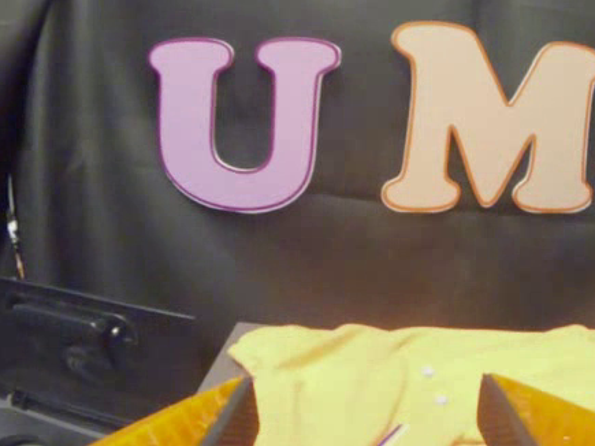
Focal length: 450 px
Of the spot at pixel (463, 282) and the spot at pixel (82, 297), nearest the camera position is the spot at pixel (82, 297).
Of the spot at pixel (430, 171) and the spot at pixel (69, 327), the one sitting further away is the spot at pixel (430, 171).
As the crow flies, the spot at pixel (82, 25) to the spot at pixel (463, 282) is 30.9 inches.
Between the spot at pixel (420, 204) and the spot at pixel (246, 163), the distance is 10.4 inches.
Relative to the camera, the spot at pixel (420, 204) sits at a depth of 25.0 inches.
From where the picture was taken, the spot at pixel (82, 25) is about 24.3 inches away.
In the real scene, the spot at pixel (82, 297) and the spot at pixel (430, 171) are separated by 19.7 inches, point to point.
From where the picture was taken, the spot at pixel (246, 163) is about 25.9 inches away.
